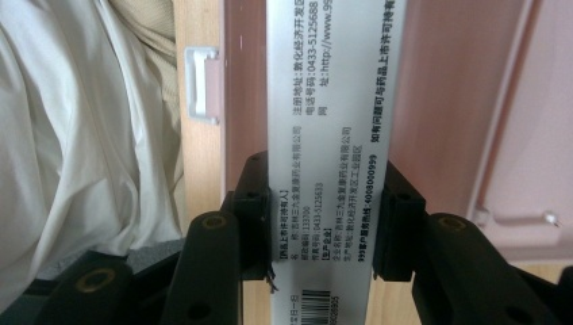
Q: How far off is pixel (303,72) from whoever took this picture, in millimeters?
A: 70 mm.
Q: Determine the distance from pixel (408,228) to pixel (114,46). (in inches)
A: Estimated: 12.0 in.
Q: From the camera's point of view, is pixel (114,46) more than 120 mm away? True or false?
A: True
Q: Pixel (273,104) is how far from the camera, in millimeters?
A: Its depth is about 73 mm.
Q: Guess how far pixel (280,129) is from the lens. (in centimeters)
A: It's roughly 7.5 cm from the lens.
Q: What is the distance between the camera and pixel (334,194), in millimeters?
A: About 80 mm from the camera.
